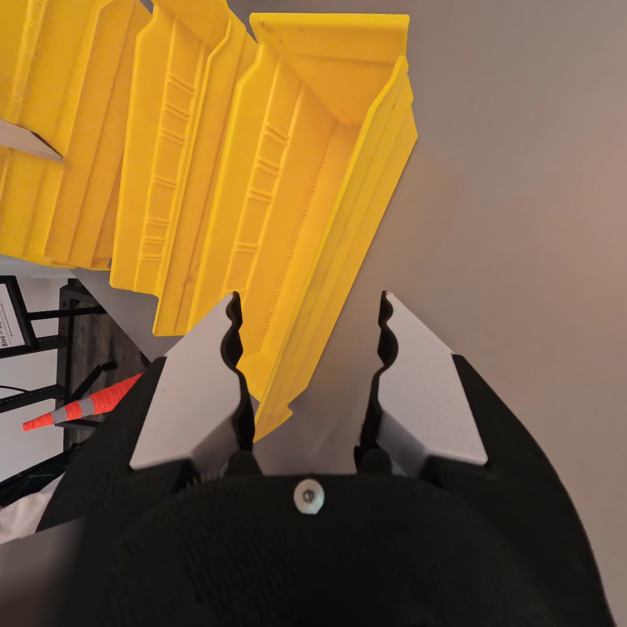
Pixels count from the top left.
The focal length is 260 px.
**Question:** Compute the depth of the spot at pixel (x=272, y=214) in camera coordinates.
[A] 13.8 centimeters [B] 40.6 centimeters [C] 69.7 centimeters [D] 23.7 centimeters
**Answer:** D

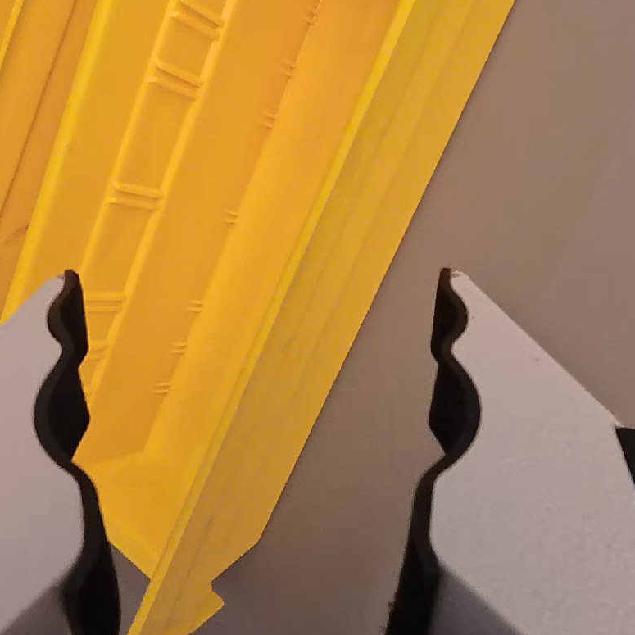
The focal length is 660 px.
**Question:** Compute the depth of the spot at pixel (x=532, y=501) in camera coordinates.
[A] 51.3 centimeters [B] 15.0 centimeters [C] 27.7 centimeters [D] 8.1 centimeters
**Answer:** D

